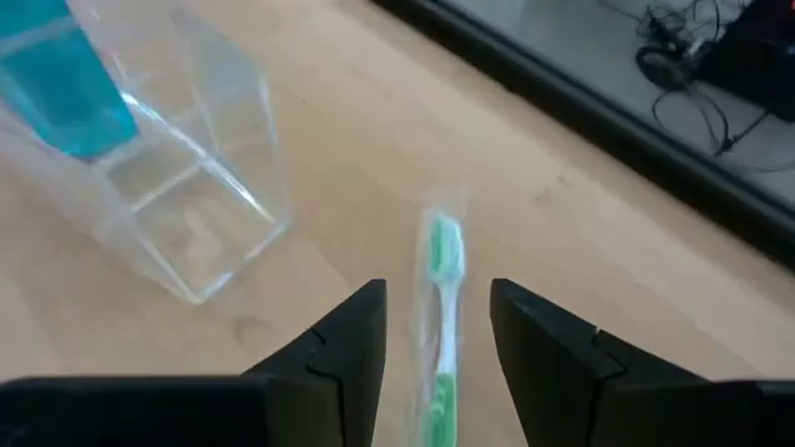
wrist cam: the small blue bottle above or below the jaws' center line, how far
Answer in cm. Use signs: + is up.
+5.0
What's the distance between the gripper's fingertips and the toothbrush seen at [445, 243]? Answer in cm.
7.1
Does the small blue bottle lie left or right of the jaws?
left
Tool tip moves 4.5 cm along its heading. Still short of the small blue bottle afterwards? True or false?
true
